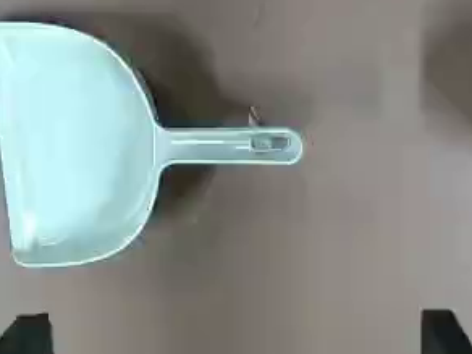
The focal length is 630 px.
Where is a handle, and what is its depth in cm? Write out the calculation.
Location: (183, 146)
Edges: (159, 146), (303, 146)
Size in pixels = 303 - 159 = 144 px
True size ≈ 12.7 cm
Depth = focal length * true size / size in pixels = 630 * 12.7 / 144 = 55.6 cm
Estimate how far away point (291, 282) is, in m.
0.623
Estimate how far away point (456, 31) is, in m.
0.585
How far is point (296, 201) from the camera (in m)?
0.610
